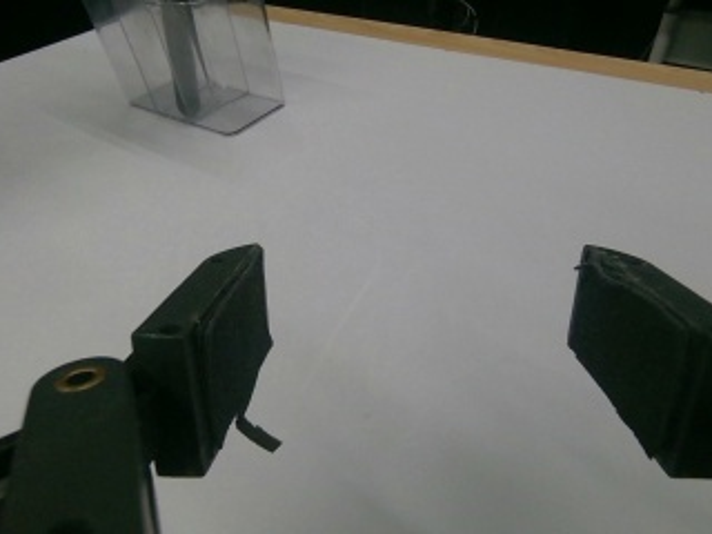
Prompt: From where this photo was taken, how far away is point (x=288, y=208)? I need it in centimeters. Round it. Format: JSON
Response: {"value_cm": 27}

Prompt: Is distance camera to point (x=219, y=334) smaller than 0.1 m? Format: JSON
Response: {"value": true}

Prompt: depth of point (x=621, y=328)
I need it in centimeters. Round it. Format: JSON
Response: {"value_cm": 8}

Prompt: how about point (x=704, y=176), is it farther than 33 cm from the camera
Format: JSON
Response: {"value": false}

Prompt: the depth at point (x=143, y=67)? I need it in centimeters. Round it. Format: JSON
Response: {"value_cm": 35}

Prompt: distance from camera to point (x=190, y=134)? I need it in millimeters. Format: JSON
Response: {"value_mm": 349}

